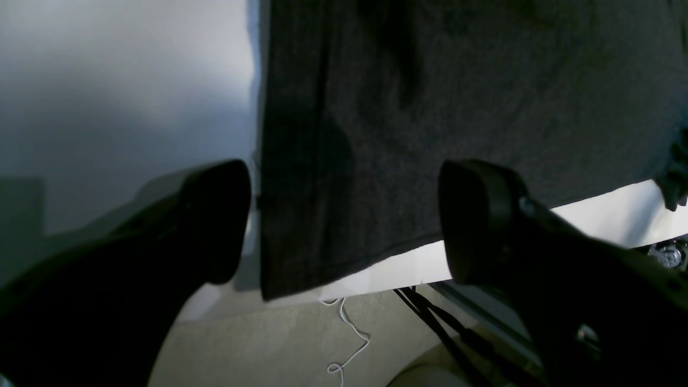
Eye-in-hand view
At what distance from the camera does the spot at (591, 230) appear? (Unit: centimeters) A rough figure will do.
26 centimeters
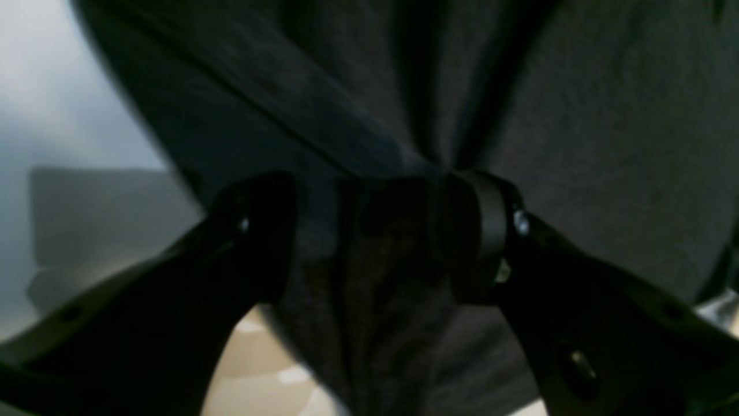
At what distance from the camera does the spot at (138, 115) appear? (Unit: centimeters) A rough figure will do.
10 centimeters
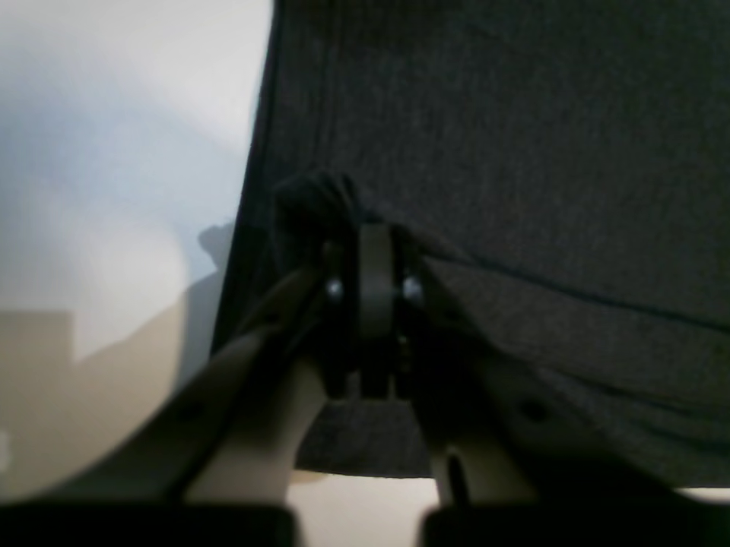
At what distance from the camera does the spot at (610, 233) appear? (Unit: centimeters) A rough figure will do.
22 centimeters
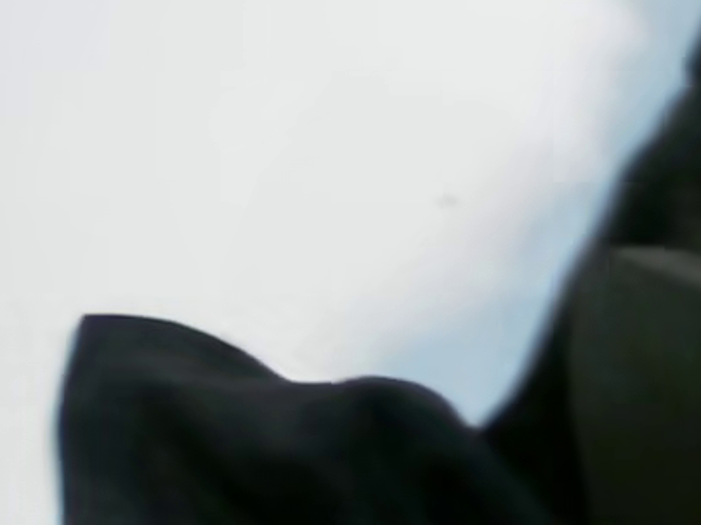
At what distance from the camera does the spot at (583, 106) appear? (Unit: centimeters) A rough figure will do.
20 centimeters
